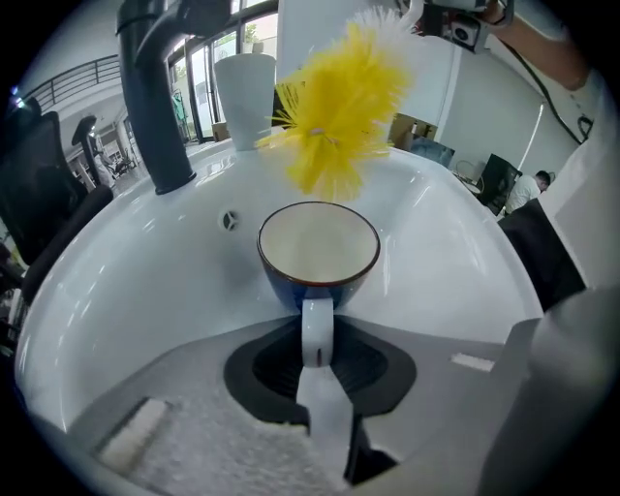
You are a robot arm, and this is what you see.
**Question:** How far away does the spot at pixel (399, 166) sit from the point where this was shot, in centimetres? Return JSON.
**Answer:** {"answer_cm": 19.9}

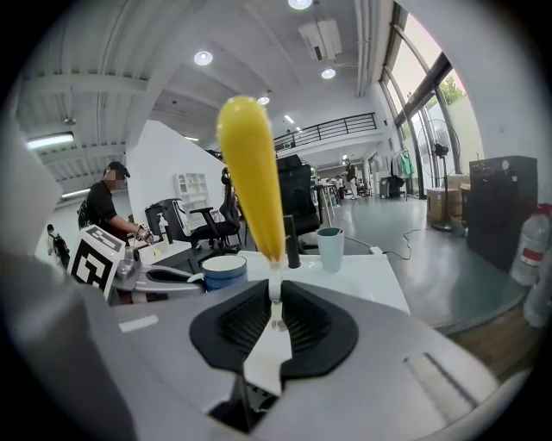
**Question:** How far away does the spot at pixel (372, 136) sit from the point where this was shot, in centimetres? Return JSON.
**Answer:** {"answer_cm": 410.7}

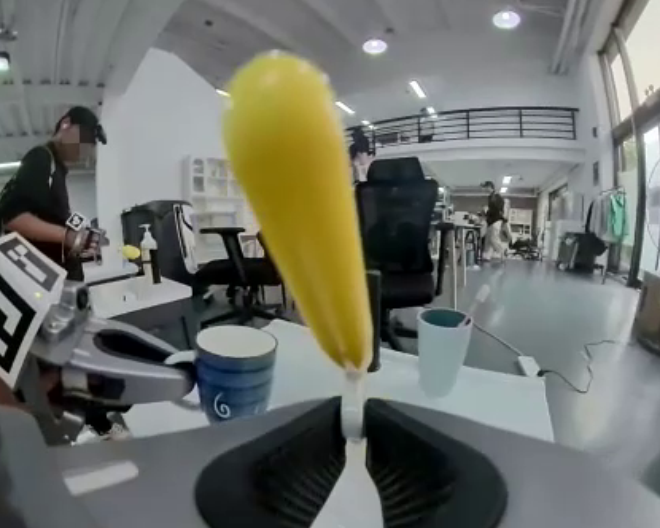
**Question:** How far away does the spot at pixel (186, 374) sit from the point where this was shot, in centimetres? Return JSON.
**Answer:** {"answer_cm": 17.8}

